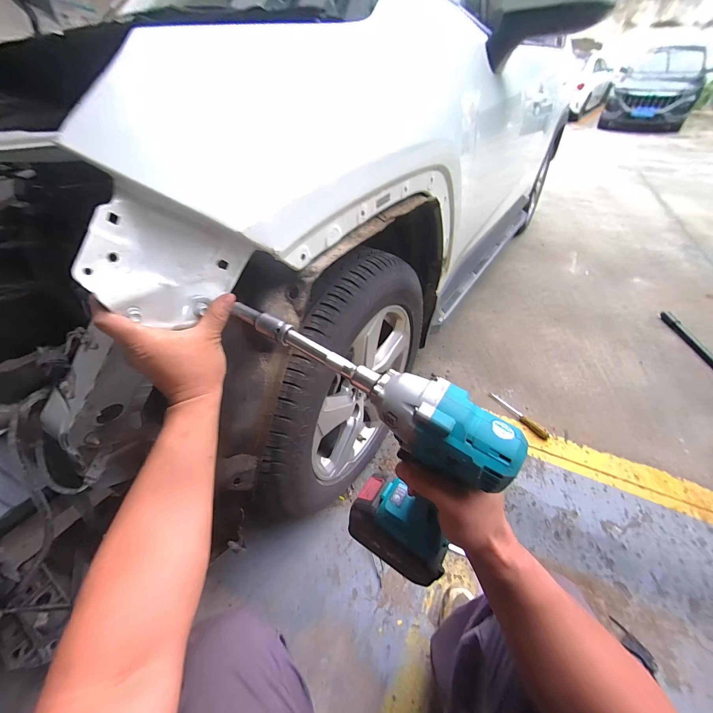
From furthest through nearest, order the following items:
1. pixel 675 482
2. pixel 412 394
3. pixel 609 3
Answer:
pixel 675 482 > pixel 609 3 > pixel 412 394

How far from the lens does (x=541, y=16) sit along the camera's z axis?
79.7cm

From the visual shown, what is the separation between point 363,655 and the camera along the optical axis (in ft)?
2.294

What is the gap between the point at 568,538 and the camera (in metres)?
0.919

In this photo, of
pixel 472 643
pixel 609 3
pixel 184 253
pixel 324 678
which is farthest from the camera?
pixel 609 3

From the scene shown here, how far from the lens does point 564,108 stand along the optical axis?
193.0 cm

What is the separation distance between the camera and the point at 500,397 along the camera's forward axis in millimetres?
1295

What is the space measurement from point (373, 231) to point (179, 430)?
40.5 centimetres

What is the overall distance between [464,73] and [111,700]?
1310mm

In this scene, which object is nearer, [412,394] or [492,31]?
[412,394]

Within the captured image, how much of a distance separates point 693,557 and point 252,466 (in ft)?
4.132

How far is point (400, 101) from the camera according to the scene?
3.146ft

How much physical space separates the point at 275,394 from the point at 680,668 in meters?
1.132

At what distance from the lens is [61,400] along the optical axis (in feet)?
1.366

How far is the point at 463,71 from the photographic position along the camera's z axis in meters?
0.879

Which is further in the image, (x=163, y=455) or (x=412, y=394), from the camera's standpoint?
(x=163, y=455)

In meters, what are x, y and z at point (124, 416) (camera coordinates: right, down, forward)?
(-0.369, 0.096, 0.495)

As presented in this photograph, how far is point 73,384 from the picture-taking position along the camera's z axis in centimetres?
41.4

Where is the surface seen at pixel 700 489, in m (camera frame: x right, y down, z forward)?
(1.138, 0.441, 1.030)

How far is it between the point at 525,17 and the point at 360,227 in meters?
0.831

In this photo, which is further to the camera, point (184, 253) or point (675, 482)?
point (675, 482)

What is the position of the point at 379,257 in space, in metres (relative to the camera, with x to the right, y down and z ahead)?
(0.050, -0.214, 0.676)

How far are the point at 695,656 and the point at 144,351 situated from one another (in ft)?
4.368
